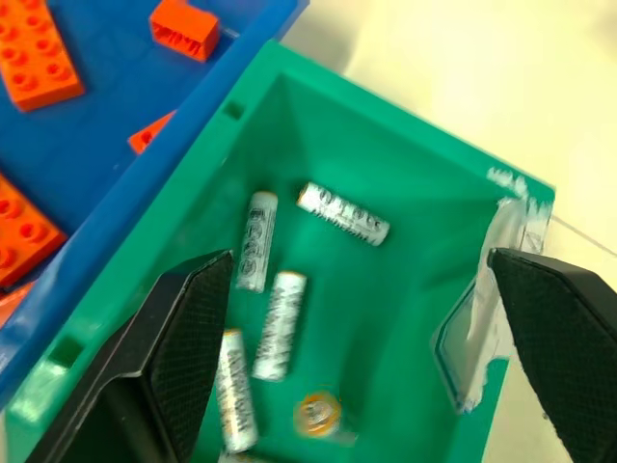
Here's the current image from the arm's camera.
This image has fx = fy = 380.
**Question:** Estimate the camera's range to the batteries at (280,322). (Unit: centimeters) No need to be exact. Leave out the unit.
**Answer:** 18

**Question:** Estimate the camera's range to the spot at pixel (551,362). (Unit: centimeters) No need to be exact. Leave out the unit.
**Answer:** 7

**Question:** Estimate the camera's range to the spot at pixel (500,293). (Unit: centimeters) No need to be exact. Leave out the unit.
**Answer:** 10

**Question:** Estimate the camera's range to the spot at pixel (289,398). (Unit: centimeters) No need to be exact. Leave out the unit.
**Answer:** 18

